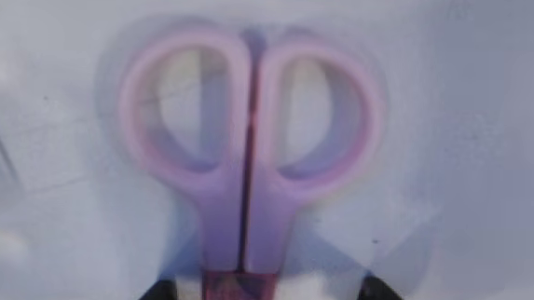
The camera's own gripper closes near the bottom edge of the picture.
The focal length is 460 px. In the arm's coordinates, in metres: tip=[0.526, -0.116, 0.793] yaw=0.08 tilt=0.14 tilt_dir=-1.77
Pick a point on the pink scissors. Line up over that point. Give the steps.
Pink scissors: pixel (246, 224)
Where the gripper would land: (263, 292)
Gap right in the picture ≈ -0.004 m
Gap up in the picture ≈ 0.025 m
Picture right, in the arm's axes = (cos(yaw), sin(yaw)) = (cos(0.08), sin(0.08)) = (0.997, 0.080)
Picture up, in the arm's axes = (-sin(yaw), cos(yaw)) = (-0.080, 0.997)
Move = gap right × picture right + gap up × picture up = -0.004 × (0.997, 0.080) + 0.025 × (-0.080, 0.997) = (-0.006, 0.025) m
Target = tip + move = (0.526, -0.116) + (-0.006, 0.025) = (0.520, -0.091) m
Distance to move = √((-0.006)² + 0.025²) = 0.026 m
Already lined up (within 0.02 m)? 0.026 ≥ 0.02, so no
